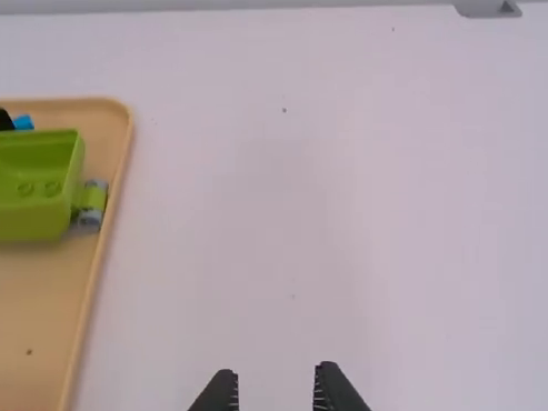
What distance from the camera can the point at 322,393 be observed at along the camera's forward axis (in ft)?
0.25

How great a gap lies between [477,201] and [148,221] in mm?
222

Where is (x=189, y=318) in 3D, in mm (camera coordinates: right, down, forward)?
(-47, 63, 239)

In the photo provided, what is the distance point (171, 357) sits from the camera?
0.737ft

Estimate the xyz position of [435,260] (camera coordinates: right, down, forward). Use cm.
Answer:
(9.9, 3.4, 26.4)

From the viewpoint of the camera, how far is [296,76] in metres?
0.39

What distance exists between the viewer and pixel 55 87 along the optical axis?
38.3 cm

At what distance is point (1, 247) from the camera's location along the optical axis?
268 mm

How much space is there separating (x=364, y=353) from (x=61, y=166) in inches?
8.41

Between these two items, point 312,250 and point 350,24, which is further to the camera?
point 350,24

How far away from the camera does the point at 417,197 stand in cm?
29.8

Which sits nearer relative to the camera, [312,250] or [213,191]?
[312,250]

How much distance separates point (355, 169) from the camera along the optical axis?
316mm

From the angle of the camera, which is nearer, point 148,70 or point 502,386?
point 502,386

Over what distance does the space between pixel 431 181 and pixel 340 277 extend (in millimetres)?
106

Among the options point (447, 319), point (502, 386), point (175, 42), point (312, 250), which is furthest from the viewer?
point (175, 42)

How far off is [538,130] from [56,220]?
13.91 inches

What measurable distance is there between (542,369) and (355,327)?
9.9 cm

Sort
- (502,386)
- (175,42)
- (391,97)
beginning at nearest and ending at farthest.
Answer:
(502,386)
(391,97)
(175,42)

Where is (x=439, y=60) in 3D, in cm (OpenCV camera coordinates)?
(15.4, -13.5, 41.0)

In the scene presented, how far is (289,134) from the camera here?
340 millimetres

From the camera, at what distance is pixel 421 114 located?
1.170ft

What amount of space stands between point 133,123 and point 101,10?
0.739 ft
